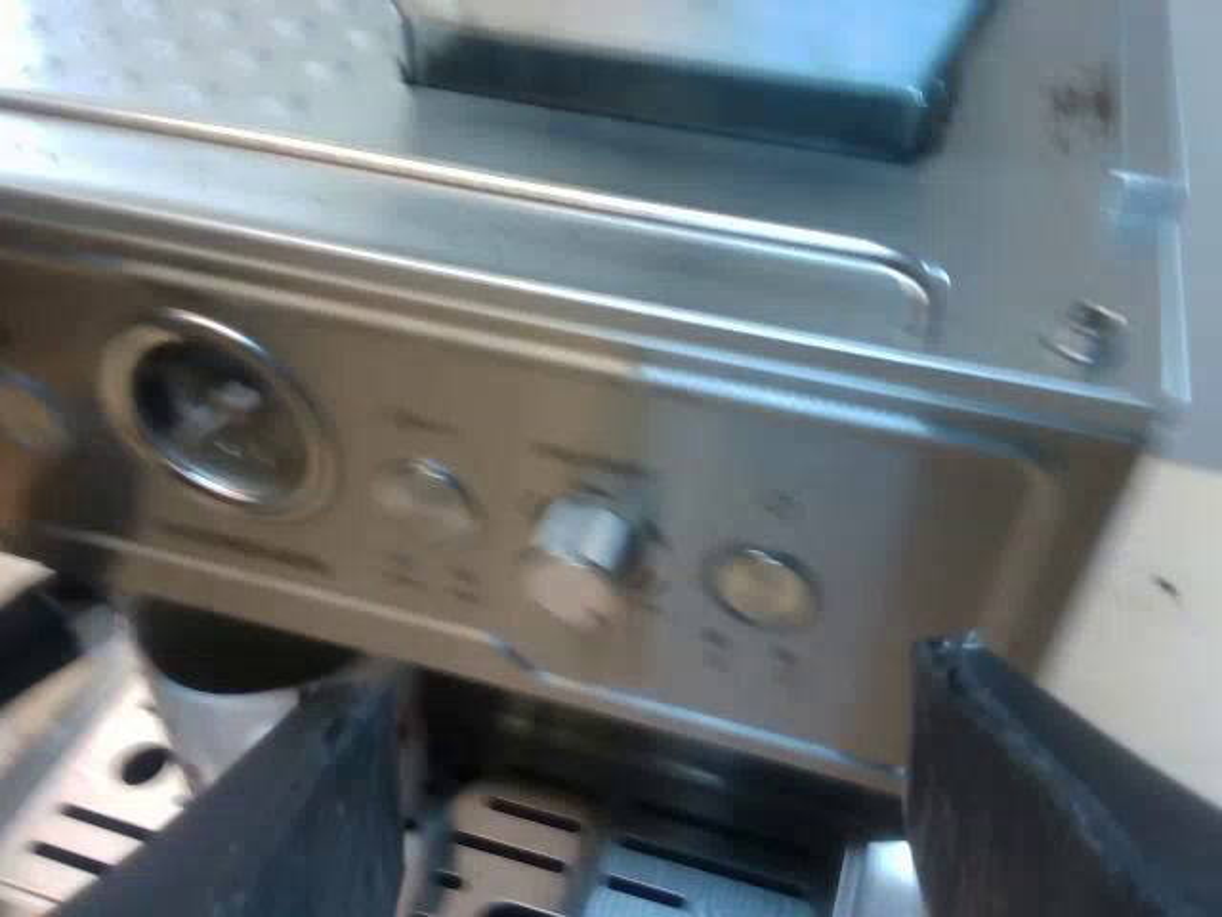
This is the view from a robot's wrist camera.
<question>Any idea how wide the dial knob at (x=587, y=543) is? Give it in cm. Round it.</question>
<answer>Approx. 2 cm.</answer>
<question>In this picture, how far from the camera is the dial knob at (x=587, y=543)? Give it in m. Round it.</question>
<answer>Approx. 0.20 m.</answer>
